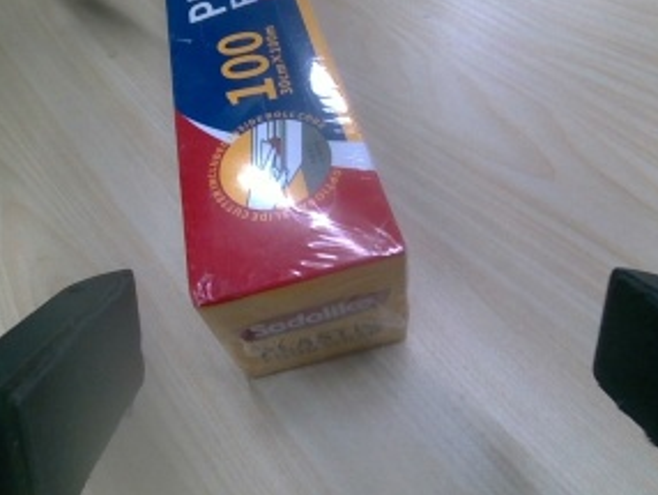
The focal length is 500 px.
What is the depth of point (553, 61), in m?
0.219
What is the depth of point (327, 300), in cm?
12.3
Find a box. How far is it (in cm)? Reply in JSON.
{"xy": [295, 259], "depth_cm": 11.6}
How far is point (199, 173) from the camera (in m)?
0.133
